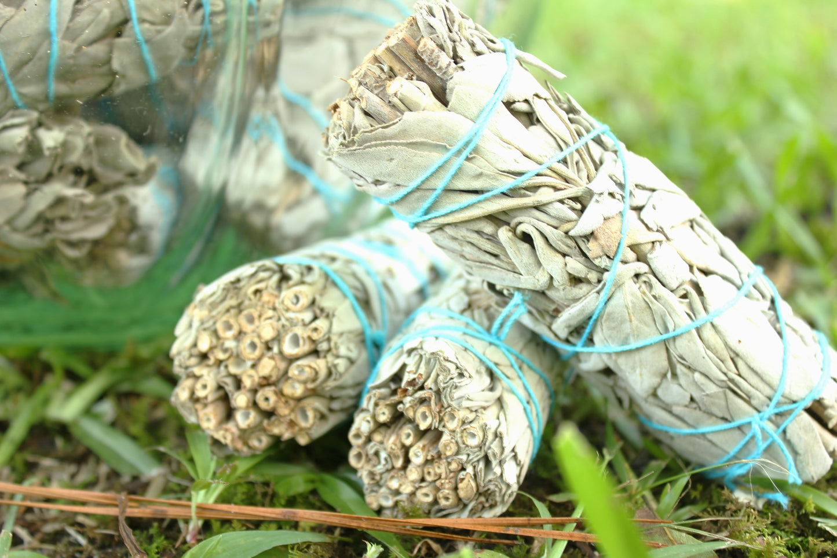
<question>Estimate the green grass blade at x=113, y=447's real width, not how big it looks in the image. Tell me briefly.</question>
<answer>My estimate is 0.3 inches.</answer>
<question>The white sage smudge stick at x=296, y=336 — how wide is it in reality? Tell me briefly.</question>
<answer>About 1.5 inches.</answer>
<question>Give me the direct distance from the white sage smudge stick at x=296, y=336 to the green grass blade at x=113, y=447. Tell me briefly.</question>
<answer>approx 2.5 inches</answer>
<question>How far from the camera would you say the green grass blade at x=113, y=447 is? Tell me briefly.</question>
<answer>9.1 inches or so.</answer>
